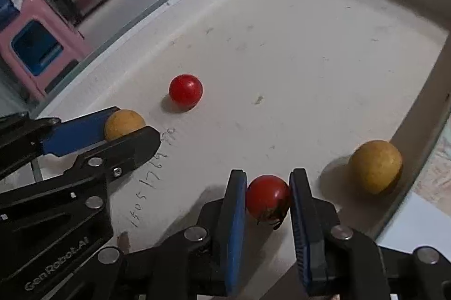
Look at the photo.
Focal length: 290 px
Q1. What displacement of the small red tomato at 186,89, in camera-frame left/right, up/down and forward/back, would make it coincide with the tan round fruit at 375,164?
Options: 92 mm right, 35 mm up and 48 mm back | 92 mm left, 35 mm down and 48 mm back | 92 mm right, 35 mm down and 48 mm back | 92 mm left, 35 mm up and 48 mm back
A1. 92 mm right, 35 mm down and 48 mm back

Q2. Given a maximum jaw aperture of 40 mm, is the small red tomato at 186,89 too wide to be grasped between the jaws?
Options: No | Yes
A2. No

